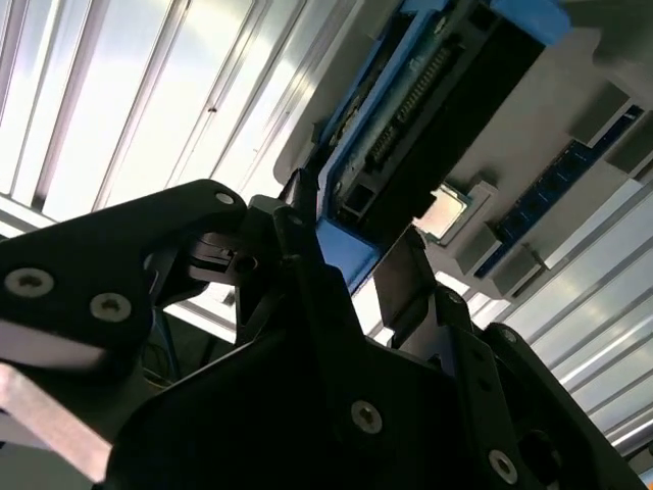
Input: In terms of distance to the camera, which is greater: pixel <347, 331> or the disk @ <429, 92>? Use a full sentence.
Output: Of pixel <347, 331> and the disk @ <429, 92>, the camera is farther from the disk @ <429, 92>.
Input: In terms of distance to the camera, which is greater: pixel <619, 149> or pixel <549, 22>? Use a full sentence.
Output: Of pixel <619, 149> and pixel <549, 22>, the camera is farther from pixel <619, 149>.
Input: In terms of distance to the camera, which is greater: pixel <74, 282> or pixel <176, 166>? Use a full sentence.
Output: Of pixel <74, 282> and pixel <176, 166>, the camera is farther from pixel <176, 166>.
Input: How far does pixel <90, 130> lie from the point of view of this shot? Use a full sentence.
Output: The camera depth at pixel <90, 130> is 26.8 centimeters.
